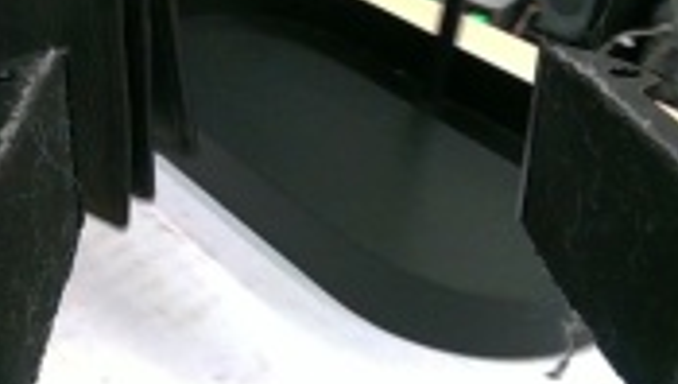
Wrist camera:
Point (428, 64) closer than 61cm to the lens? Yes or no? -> yes
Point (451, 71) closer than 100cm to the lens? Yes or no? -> yes
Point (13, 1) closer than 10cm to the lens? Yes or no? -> no
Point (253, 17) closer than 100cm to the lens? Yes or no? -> yes
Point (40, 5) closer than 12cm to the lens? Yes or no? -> no
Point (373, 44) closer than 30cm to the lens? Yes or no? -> no
